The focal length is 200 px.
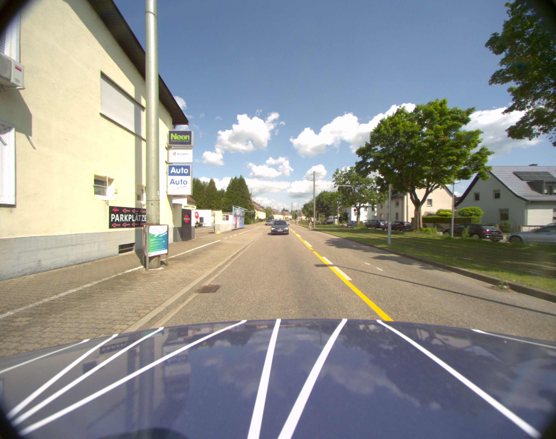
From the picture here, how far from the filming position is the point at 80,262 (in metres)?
5.89

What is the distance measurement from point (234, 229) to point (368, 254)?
18.4m

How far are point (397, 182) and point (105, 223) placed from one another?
93.4 ft

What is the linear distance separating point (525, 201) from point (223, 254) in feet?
114

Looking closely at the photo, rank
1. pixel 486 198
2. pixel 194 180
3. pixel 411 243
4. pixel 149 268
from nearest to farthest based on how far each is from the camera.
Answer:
pixel 149 268
pixel 411 243
pixel 486 198
pixel 194 180

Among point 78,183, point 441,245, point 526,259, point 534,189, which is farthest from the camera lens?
point 534,189

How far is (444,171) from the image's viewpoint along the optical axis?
1887cm

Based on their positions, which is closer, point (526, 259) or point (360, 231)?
point (526, 259)

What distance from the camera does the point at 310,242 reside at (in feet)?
43.0

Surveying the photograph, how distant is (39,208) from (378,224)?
3362 centimetres

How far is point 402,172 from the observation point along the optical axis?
2198 centimetres

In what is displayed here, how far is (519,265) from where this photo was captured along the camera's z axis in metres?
7.39

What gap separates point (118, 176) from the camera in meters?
7.30

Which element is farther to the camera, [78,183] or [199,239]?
[199,239]

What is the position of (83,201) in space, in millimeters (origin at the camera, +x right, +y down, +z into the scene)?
(-6027, -618, 6033)

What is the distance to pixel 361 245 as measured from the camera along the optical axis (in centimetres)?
1268

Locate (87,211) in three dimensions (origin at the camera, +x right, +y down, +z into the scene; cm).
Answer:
(-602, -32, 613)

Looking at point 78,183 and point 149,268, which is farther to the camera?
point 78,183

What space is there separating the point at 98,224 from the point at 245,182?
4972 cm

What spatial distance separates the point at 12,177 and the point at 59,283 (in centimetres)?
260

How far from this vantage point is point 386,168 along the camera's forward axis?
23.4 metres

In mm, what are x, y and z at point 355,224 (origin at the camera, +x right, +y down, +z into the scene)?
(16024, 538, 41061)

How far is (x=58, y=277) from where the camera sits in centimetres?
506
